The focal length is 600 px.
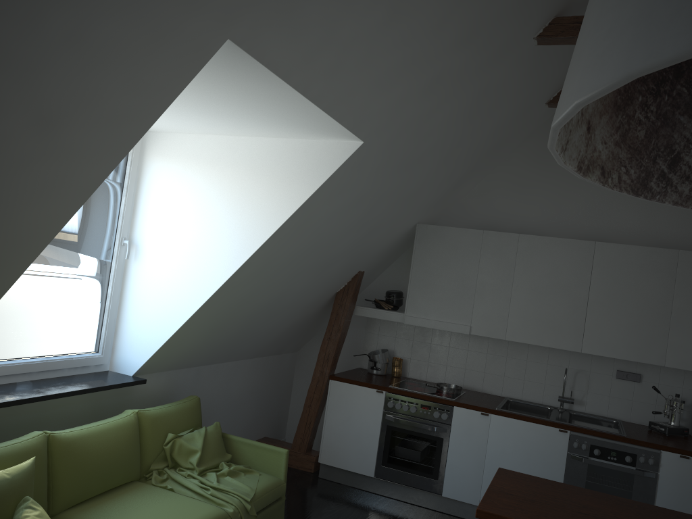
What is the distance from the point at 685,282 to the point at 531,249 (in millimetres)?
1159

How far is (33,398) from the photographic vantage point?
3115 mm

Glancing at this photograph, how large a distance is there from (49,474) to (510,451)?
3273mm

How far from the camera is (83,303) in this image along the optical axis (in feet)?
79.3

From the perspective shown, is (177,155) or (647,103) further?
(177,155)

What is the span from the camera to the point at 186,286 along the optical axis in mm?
3849

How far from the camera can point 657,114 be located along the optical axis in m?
0.74

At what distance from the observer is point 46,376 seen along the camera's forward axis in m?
3.56

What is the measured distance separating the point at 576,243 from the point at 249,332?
275 cm

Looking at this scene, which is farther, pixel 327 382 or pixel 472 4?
pixel 327 382

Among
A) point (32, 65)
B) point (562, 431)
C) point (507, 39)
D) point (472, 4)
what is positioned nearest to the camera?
point (32, 65)

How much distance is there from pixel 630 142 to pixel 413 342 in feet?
17.0

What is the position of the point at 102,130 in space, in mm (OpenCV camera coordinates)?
(-854, -454, 2100)

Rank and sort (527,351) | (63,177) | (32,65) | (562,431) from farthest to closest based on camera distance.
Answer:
(527,351) > (562,431) > (63,177) > (32,65)

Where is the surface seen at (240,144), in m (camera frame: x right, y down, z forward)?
(-0.66, -0.73, 3.78)

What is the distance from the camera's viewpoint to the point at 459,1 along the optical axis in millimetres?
2949

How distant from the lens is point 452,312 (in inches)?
206

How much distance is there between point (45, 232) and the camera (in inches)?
91.6

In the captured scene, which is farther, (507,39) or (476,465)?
(476,465)

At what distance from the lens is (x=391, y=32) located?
2778 millimetres

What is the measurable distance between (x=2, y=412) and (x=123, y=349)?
97 centimetres

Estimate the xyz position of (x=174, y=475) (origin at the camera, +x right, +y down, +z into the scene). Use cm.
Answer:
(-103, 129, 358)

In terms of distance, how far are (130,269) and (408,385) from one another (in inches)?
102
